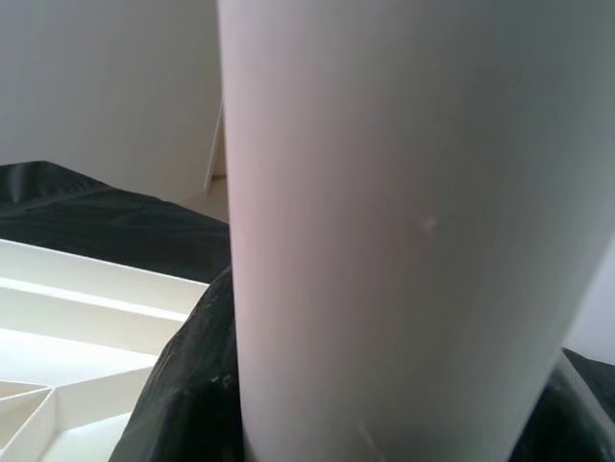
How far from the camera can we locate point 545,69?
0.040 meters

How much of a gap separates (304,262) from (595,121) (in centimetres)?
3.7

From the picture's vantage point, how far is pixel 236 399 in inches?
2.36

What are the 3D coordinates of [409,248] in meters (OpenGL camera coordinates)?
(0.012, -0.002, -0.046)

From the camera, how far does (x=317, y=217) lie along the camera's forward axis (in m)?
0.047

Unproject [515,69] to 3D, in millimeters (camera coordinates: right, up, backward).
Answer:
(22, 17, -40)

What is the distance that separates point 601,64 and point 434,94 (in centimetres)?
1.8

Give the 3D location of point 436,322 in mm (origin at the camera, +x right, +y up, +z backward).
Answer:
(17, -12, -50)

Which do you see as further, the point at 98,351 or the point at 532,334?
the point at 98,351

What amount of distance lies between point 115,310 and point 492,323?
294 mm

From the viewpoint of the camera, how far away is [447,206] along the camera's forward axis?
45 millimetres

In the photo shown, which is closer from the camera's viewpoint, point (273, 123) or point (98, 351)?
point (273, 123)

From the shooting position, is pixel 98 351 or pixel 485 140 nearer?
pixel 485 140

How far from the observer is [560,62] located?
4.0 cm

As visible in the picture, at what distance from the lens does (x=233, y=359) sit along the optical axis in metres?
0.060

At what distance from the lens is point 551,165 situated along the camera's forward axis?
44mm

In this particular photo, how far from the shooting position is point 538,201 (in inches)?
1.80

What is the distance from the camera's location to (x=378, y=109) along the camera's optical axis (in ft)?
0.137

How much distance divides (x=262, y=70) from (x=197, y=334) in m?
0.044
